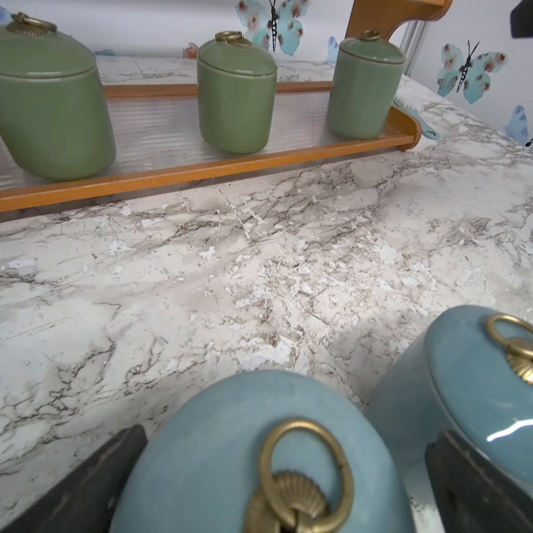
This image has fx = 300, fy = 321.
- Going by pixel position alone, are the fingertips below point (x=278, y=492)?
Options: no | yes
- no
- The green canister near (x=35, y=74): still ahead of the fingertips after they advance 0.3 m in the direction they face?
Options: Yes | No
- No
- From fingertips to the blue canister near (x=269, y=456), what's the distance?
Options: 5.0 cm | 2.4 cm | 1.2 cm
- 2.4 cm
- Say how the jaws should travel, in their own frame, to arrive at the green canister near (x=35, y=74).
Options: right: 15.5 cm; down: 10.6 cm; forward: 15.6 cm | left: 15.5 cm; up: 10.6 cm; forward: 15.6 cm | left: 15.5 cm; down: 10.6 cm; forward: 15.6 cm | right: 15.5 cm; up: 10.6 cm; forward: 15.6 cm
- left: 15.5 cm; up: 10.6 cm; forward: 15.6 cm
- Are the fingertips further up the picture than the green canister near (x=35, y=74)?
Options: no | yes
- no
